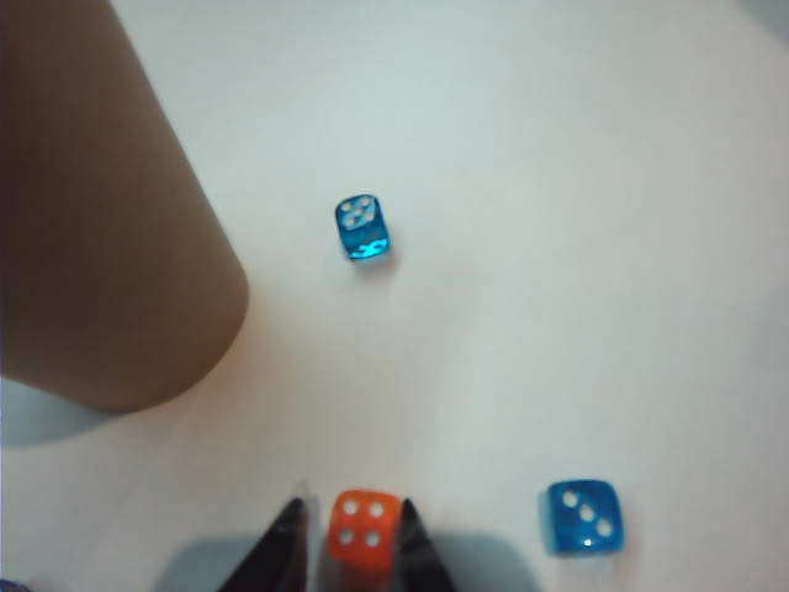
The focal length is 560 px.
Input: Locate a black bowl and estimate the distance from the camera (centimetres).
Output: No black bowl in view, so I can't say.
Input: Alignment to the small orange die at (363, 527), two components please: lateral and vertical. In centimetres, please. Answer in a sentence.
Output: Depth aside, aligning with the small orange die at (363, 527) needs a move of 0.2 centimetres to the right and 0.5 centimetres down.
